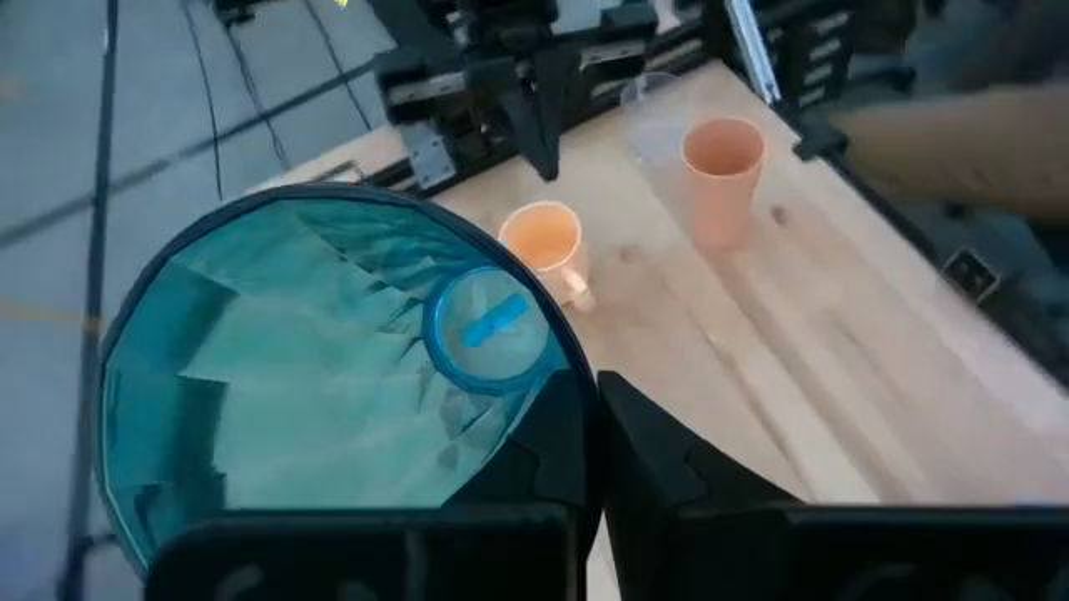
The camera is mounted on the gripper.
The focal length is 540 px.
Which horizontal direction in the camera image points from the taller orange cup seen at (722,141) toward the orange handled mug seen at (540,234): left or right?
left
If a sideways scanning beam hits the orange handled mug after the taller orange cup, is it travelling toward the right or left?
left
